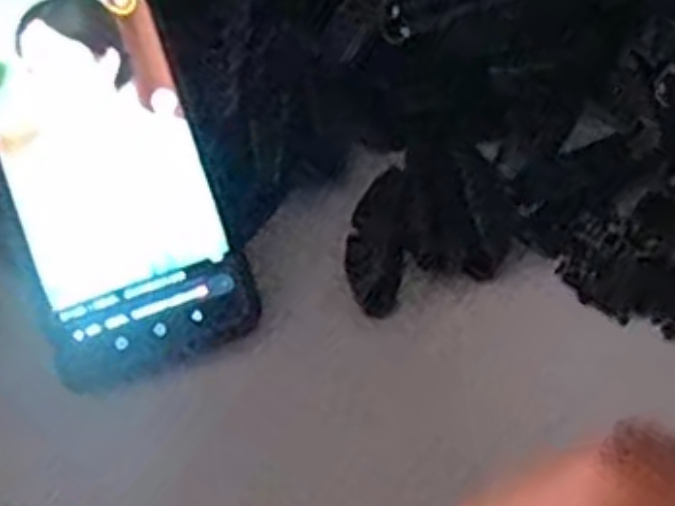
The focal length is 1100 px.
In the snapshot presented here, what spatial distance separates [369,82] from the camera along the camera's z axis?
1.575 ft

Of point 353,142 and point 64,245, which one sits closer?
point 64,245

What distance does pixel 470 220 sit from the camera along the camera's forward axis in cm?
47.0

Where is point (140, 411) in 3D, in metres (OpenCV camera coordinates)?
(-0.074, 0.060, 0.421)

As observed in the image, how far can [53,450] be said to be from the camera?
1.337ft

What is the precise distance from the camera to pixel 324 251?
456 millimetres

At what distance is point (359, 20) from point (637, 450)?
9.24 inches

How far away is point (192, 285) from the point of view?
43.3 centimetres

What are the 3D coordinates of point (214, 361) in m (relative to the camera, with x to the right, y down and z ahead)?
(-0.048, 0.042, 0.431)

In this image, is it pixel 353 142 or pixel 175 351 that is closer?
pixel 175 351

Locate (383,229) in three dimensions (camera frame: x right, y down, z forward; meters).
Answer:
(0.019, -0.010, 0.466)

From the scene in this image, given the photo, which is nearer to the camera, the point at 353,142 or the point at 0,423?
the point at 0,423

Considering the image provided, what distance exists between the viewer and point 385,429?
1.431 feet

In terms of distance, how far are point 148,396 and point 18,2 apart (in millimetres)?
157

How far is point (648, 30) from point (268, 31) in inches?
6.64

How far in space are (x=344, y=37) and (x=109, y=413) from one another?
18.9cm

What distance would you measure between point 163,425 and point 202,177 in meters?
0.10

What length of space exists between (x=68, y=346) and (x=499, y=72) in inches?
8.63

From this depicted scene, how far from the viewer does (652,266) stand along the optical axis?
45.7cm

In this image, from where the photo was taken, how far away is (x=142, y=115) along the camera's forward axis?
42.9cm

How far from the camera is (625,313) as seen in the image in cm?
45.3
